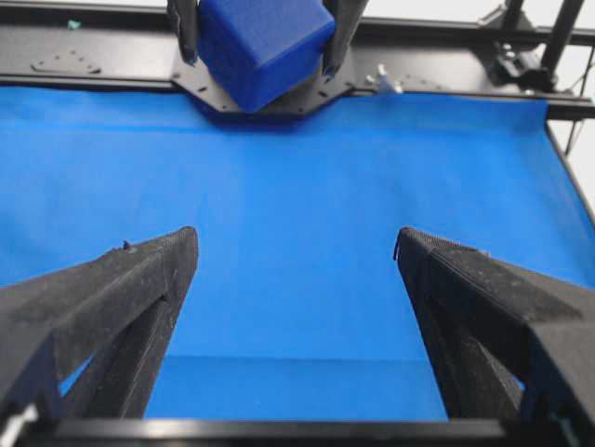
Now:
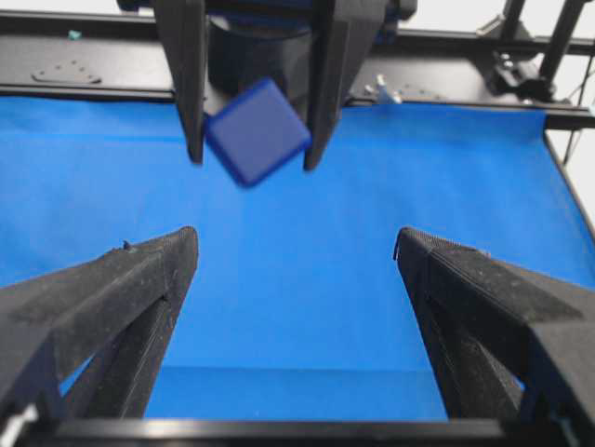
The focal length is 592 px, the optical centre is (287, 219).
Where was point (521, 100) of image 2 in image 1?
[522, 90]
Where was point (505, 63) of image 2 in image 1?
[506, 54]
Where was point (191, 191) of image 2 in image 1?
[190, 181]
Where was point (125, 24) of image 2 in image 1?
[124, 14]
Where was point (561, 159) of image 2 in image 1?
[563, 150]
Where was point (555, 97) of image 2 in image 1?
[557, 87]
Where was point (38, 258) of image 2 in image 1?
[38, 248]
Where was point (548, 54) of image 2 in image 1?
[549, 44]
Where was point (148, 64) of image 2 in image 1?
[148, 55]
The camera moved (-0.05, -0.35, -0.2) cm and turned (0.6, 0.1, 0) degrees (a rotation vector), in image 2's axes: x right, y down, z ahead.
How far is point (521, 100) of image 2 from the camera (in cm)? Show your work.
Same point in image 1: (522, 90)
Lens distortion: small
Without the rotation = (522, 90) rotated by (-0.6, -0.1, 0) degrees = (520, 97)
Parallax in y = 97 - 100 = -3 px, too small to triangulate
Estimated depth ~ 66.2 cm
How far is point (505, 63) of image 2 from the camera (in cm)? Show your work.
Same point in image 1: (506, 54)
Lens distortion: small
Without the rotation = (506, 54) rotated by (-0.6, -0.1, 0) degrees = (504, 61)
Parallax in y = 61 - 63 = -2 px, too small to triangulate
Estimated depth ~ 70.3 cm
